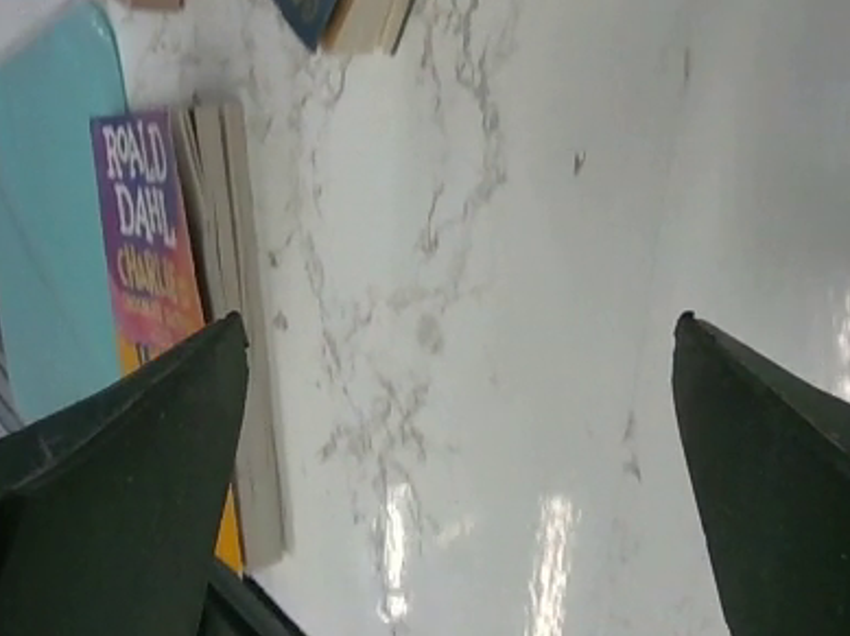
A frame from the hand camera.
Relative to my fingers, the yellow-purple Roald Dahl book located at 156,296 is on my left.
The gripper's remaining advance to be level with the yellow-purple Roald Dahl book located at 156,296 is 15 cm.
